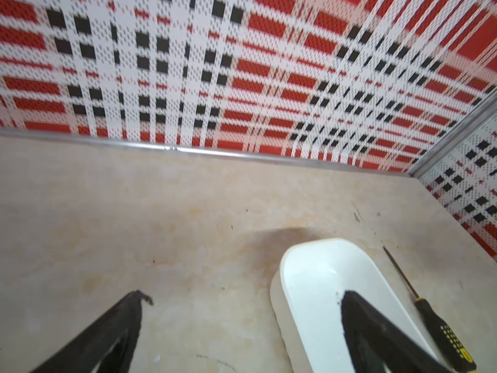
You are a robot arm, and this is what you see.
would 20cm of forward travel leave the gripper short of the screwdriver near x=455, y=354
Write 1 for yes and 0 for no.
0
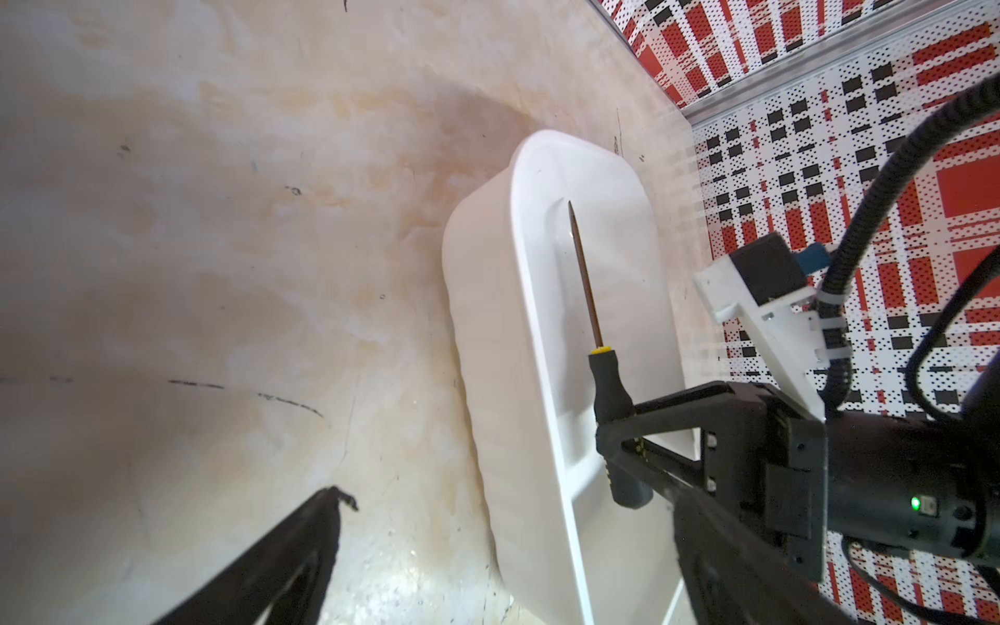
would 20cm of forward travel leave the gripper short of the screwdriver near x=612, y=402
Write 1 for yes and 0 for no.
0
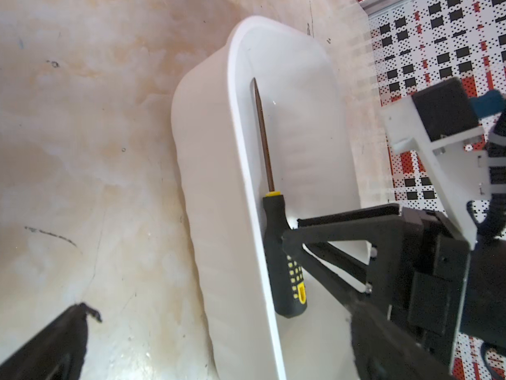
would 5cm of forward travel leave the gripper short of the screwdriver near x=286, y=281
Write 1 for yes and 0 for no.
1
